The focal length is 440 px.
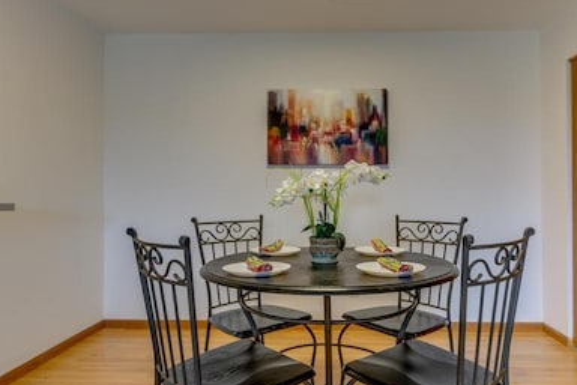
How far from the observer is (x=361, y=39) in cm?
350

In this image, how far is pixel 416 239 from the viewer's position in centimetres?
319

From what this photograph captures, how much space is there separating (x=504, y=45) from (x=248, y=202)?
2.33 metres

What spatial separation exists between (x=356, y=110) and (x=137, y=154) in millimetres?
1771

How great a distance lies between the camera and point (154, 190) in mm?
3550

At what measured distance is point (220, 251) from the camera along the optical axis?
3461 millimetres

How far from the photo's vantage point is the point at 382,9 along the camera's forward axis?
3056 millimetres

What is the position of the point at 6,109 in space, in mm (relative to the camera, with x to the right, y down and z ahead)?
(-1577, -466, 2498)

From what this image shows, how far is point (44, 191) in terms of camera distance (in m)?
2.82

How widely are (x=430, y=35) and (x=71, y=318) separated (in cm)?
338

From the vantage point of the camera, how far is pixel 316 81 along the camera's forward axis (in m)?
3.50

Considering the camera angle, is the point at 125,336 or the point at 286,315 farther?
the point at 125,336

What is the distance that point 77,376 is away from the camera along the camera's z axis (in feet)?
8.54

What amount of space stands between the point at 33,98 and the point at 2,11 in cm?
50

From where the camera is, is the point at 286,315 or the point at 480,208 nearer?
the point at 286,315

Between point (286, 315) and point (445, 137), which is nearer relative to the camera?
point (286, 315)

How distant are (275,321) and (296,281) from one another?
78 cm

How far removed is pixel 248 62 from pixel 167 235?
1512 millimetres

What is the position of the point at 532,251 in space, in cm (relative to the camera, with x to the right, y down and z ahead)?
(189, 46, 344)

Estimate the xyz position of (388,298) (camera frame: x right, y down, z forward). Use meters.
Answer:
(0.74, 0.79, 3.28)

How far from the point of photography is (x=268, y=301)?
11.3ft
